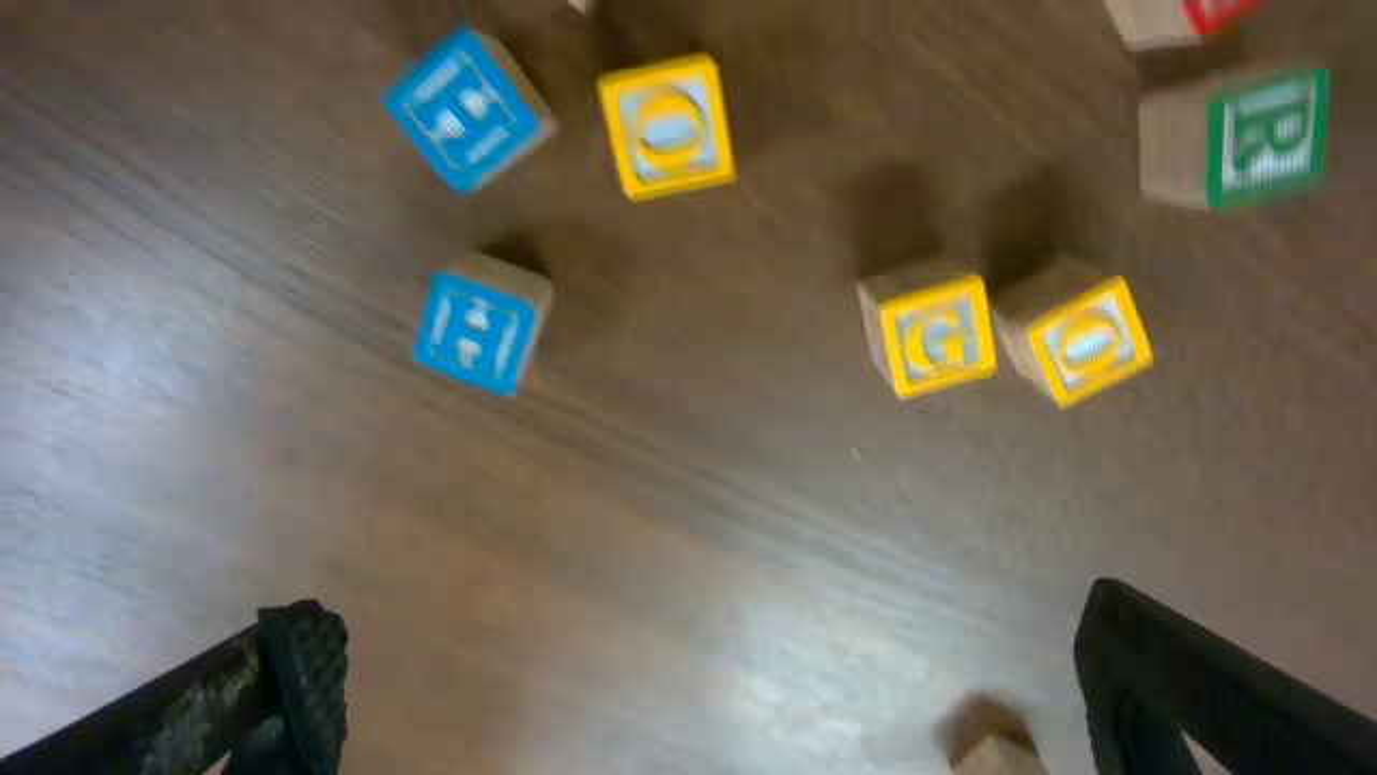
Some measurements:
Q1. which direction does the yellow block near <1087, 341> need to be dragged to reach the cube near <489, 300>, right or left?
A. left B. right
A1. A. left

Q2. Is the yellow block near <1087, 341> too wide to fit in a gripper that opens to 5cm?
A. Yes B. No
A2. B. No

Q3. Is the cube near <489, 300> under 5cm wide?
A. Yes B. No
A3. A. Yes

